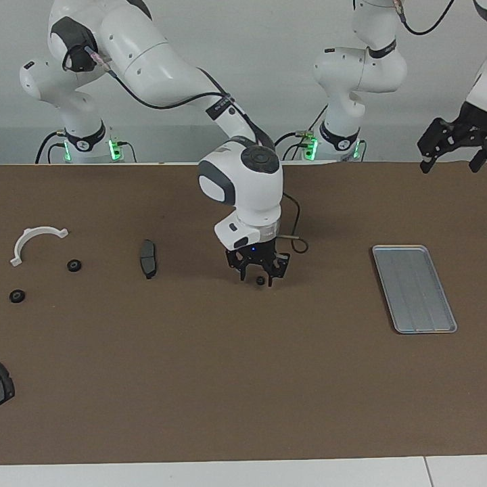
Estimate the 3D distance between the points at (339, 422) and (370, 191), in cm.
64.7
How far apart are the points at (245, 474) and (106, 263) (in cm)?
56.7
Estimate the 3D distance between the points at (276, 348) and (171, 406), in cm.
25.5
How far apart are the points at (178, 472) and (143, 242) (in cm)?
53.4
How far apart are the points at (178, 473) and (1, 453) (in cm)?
33.5
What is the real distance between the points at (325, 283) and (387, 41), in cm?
63.7
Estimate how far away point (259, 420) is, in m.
0.823
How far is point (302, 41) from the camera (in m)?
1.604
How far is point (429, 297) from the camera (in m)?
0.987
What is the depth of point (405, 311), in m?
0.963
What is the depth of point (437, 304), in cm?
97.8
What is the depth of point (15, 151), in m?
1.957
